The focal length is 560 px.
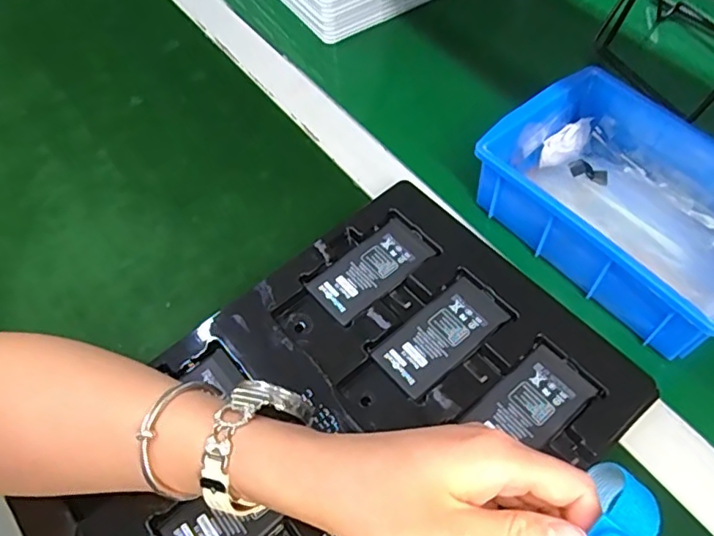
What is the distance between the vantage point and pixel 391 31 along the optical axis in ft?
2.014

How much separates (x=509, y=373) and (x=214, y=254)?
242 mm

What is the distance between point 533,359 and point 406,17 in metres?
0.420

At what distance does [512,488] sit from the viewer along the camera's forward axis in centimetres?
24.2

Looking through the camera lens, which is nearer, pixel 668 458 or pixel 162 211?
pixel 668 458

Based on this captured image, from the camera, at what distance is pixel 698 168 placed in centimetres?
41.9

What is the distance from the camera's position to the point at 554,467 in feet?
0.795

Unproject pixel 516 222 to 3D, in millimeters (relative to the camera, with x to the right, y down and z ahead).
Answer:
(120, -34, 420)

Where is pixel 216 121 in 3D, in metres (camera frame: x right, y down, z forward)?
(-0.128, -0.133, 0.519)

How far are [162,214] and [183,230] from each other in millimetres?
28

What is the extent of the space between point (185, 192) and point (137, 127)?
4.02 inches

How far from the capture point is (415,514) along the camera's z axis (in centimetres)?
23.1

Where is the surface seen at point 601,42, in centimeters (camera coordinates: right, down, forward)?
(23.5, -21.6, 53.8)

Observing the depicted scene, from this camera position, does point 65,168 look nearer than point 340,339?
No

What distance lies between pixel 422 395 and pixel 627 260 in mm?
154

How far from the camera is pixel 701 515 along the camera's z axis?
320 mm

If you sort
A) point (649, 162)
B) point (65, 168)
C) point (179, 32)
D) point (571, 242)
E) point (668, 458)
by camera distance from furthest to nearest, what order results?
point (179, 32), point (65, 168), point (649, 162), point (571, 242), point (668, 458)

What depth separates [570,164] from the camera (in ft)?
1.422

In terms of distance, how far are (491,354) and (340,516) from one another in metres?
0.162

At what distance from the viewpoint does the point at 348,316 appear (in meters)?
0.381

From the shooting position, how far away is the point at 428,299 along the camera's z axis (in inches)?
15.03

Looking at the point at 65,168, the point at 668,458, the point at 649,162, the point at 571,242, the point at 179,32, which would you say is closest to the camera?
the point at 668,458

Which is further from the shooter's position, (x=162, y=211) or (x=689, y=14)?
(x=689, y=14)
